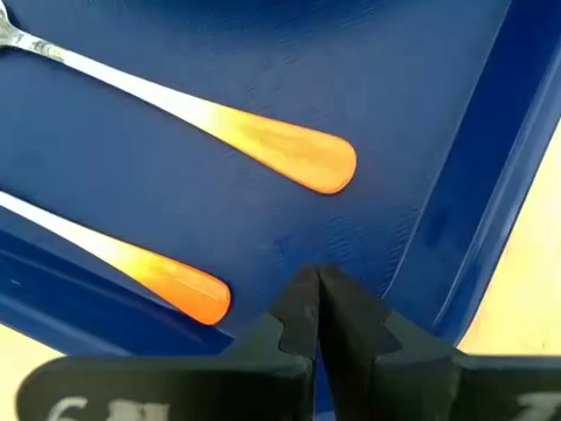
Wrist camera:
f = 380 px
the spot at pixel (165, 29) distance from lens: 14cm
point-to-point distance the spot at pixel (165, 29)–the spot at pixel (54, 181): 7cm
distance camera to the spot at pixel (327, 163): 14cm
sensor-to-spot at pixel (54, 181) distance: 14cm
